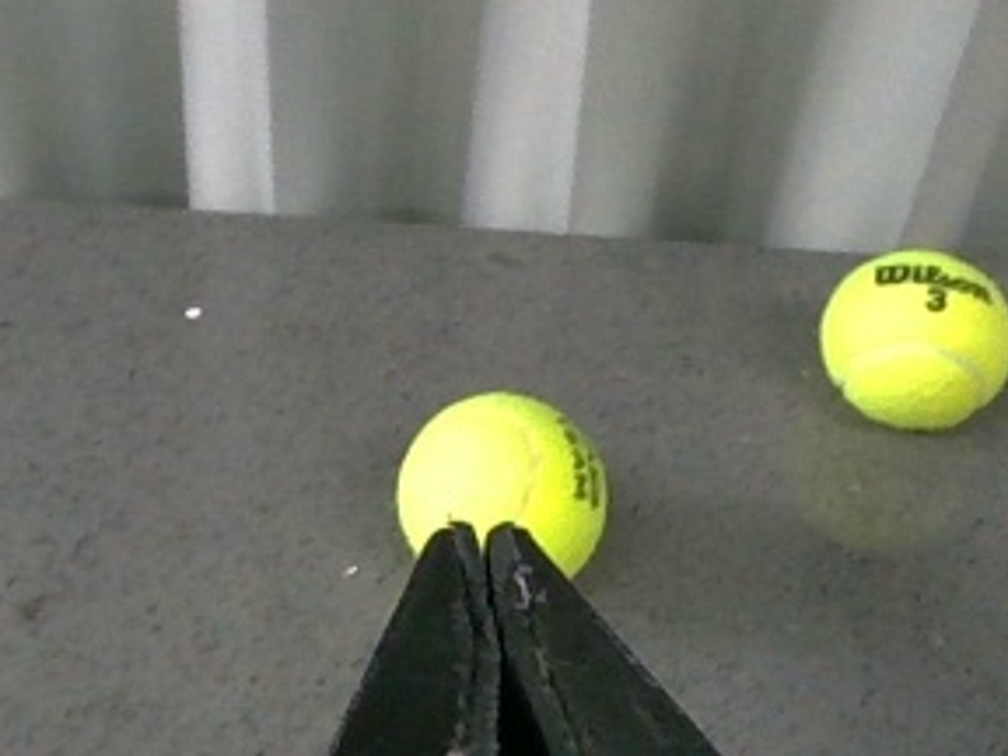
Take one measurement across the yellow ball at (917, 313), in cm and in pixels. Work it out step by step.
True span: about 6.7 cm
Edge pixels: (917, 250), (917, 428)
Span in pixels = 428 - 250 = 178 px
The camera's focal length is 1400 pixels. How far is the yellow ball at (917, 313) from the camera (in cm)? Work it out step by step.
Distance from the camera = focal length * true span / span in pixels = 1400 * 6.7 / 178 = 52.7 cm
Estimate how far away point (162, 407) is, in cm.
54.1
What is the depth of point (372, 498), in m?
0.50
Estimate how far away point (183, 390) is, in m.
0.55
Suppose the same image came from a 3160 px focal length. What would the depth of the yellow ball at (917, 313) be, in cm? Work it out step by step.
Distance from the camera = focal length * true span / span in pixels = 3160 * 6.7 / 178 = 118.9 cm
